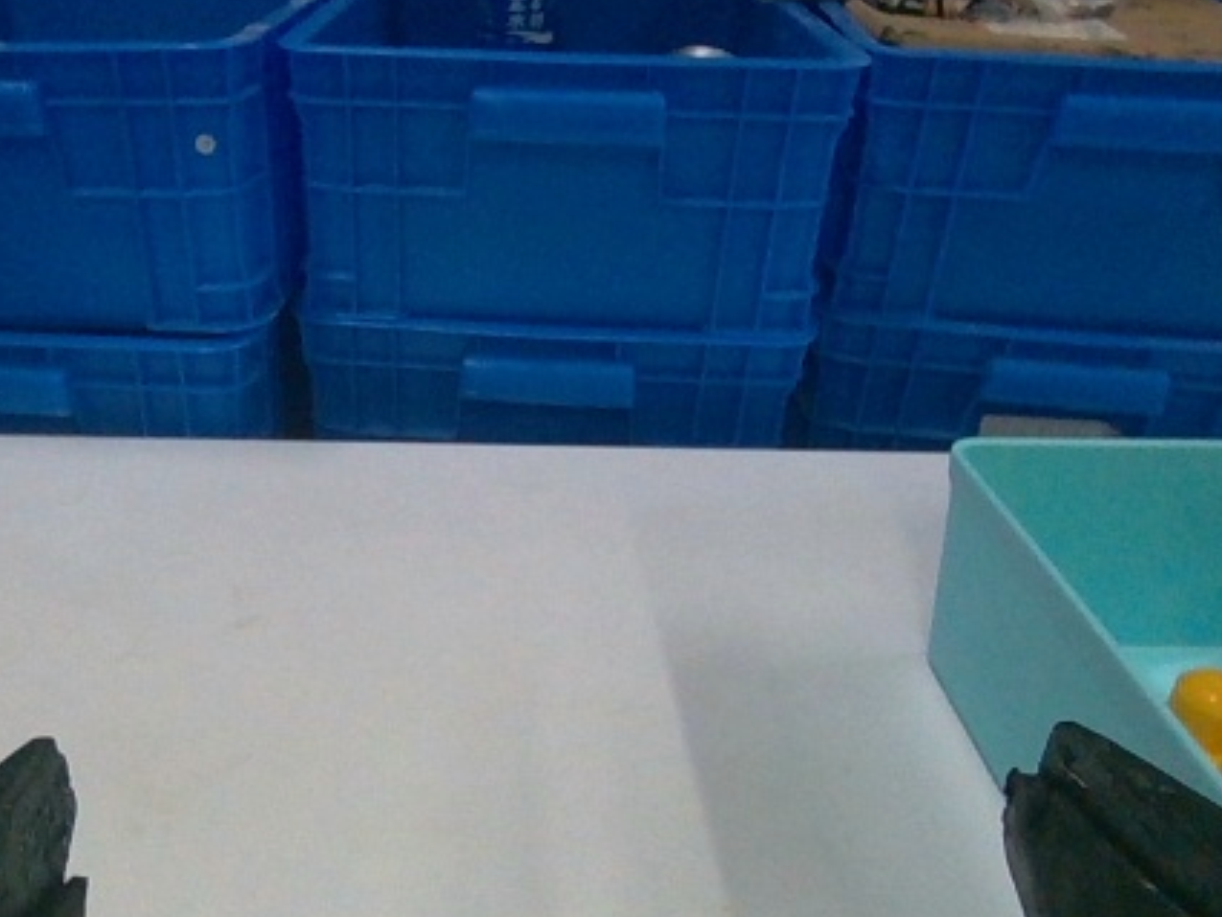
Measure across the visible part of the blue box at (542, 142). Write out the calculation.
Real size ≈ 28.8 cm
Endpoints: (304, 137), (832, 149)
Size in pixels = sqrt((832 - 304)^2 + (149 - 137)^2) = 528 px
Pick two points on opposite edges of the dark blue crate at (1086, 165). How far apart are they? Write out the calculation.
Real size ≈ 15.5 cm
Endpoints: (1074, 326), (1095, 57)
Size in pixels = sqrt((1095 - 1074)^2 + (326 - 57)^2) = 270 px
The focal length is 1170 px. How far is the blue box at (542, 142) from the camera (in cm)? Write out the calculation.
Depth = focal length * real size / size in pixels = 1170 * 28.8 / 528 = 63.8 cm
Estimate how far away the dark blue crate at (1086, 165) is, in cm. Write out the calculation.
Depth = focal length * real size / size in pixels = 1170 * 15.5 / 270 = 67.2 cm
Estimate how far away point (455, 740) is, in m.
0.457
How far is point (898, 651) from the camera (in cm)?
50.4
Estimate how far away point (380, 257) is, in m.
0.672
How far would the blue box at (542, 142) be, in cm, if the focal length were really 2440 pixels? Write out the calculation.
Depth = focal length * real size / size in pixels = 2440 * 28.8 / 528 = 133.1 cm
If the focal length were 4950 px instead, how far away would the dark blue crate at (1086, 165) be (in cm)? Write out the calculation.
Depth = focal length * real size / size in pixels = 4950 * 15.5 / 270 = 284.2 cm
